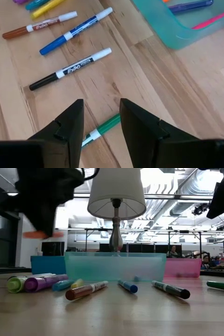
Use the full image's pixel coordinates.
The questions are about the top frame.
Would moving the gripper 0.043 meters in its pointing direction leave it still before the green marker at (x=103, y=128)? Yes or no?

Yes

